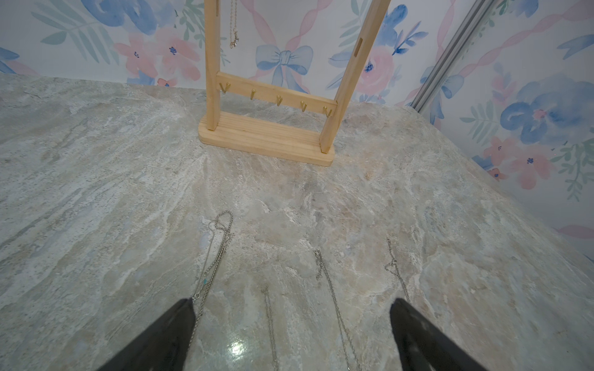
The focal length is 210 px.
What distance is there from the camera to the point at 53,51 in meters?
0.365

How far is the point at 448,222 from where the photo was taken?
367 mm

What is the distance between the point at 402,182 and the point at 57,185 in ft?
1.730

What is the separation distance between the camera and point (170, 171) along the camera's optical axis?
0.299 metres

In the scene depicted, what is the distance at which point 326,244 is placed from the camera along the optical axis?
11.03 inches

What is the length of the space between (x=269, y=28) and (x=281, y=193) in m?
0.358

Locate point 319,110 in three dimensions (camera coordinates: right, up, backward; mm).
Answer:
(46, 125, -354)

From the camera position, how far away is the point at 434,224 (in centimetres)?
35.4

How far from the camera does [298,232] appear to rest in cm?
28.4

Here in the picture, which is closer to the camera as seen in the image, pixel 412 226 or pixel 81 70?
pixel 412 226

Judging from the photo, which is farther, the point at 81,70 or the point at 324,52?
the point at 324,52

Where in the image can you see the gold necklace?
(234, 30)

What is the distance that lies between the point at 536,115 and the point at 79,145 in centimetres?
88.9

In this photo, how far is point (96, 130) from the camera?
1.038 ft

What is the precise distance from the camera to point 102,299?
189mm

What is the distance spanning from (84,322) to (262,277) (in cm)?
15.5

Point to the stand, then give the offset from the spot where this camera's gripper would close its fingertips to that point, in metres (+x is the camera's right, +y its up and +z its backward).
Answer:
[266, 135], offset (-0.049, 0.144, -0.292)

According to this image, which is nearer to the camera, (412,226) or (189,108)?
(412,226)

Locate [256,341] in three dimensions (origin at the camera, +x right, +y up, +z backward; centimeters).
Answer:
(-3.4, -13.5, -19.6)
